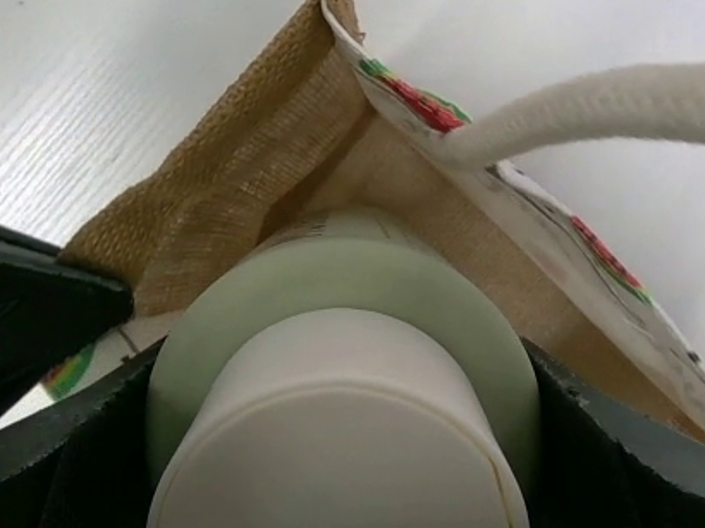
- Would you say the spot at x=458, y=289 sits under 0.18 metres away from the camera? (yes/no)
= yes
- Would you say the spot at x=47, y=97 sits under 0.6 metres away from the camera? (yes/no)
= yes
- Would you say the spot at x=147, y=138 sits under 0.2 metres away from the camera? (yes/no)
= no
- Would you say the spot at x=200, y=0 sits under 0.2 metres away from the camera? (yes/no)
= no
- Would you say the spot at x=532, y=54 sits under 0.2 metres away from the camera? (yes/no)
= no
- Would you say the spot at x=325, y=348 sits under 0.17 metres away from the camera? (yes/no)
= yes
